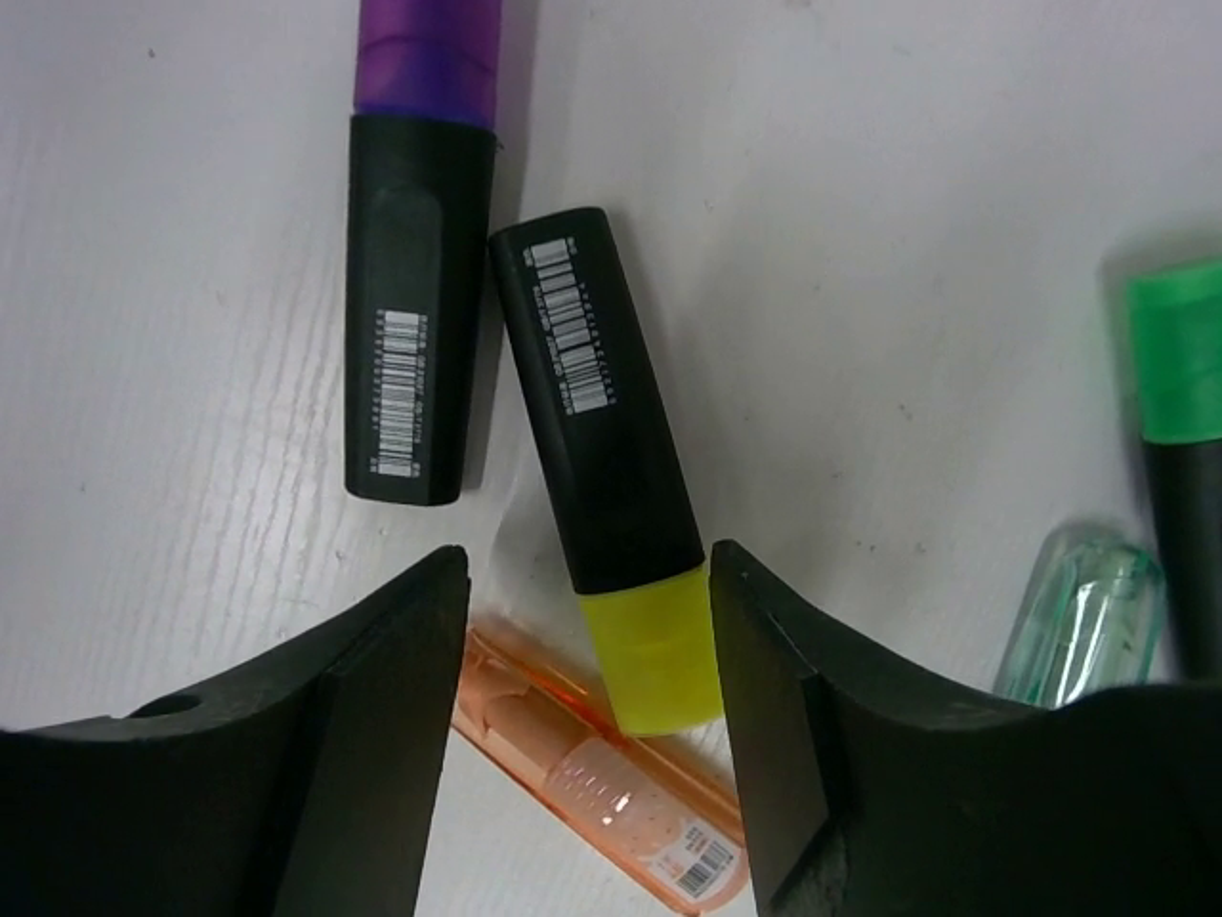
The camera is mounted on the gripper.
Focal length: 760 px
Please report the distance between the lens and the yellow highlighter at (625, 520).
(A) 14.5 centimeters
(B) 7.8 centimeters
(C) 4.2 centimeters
(A) 14.5 centimeters

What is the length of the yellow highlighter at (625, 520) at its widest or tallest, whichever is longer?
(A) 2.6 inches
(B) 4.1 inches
(B) 4.1 inches

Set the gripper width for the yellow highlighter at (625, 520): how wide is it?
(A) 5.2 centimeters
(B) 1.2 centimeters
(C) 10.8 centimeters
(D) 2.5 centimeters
(D) 2.5 centimeters

